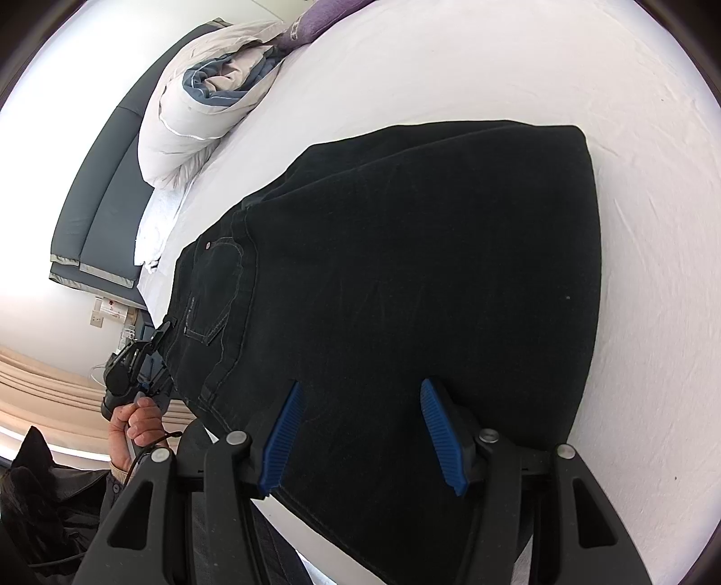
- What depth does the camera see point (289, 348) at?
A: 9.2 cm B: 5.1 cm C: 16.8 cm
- C
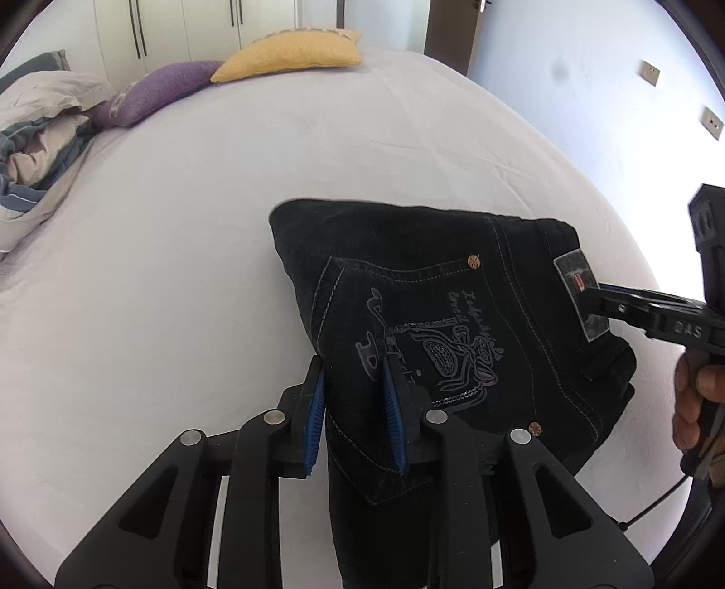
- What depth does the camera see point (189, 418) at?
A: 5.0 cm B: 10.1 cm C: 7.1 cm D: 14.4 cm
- D
